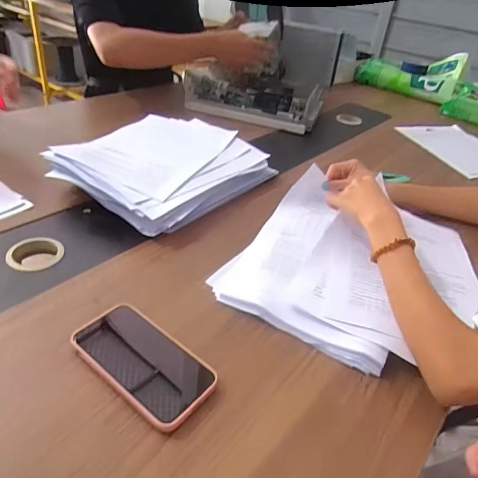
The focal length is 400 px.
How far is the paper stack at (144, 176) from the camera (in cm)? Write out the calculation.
Edges: (41, 153), (276, 174)
Actual size ~ 42.9 cm
Size in pixels = sqrt((276 - 41)**2 + (174 - 153)**2) = 236 px
Distance from the camera = focal length * actual size / size in pixels = 400 * 42.9 / 236 = 72.7 cm
